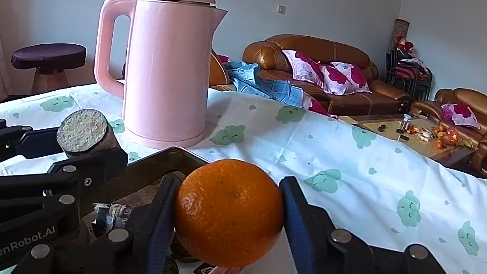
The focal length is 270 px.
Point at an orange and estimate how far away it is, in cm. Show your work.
Position in the image: (227, 204)
Edges: (174, 213), (283, 213)
Apparent size = 283 - 174 = 109 px
True size ~ 4.2 cm
Distance = focal length * true size / apparent size = 270 * 4.2 / 109 = 10.4 cm
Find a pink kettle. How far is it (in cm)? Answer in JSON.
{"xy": [169, 52], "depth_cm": 36.2}
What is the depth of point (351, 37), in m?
3.427
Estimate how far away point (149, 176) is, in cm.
30.4
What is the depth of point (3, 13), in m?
1.646
